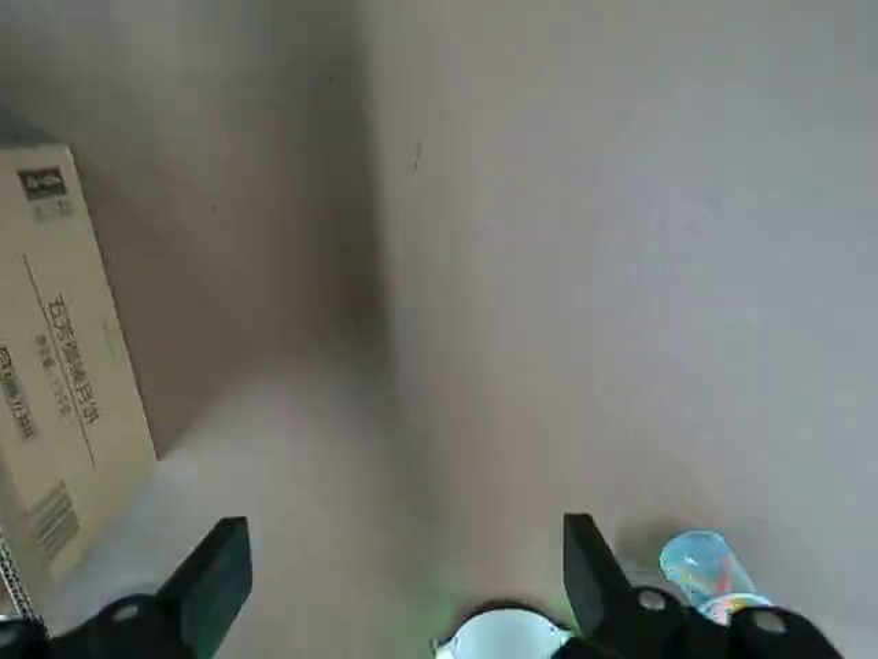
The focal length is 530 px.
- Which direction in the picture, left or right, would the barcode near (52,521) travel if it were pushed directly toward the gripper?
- right
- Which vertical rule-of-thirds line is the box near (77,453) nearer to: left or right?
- left
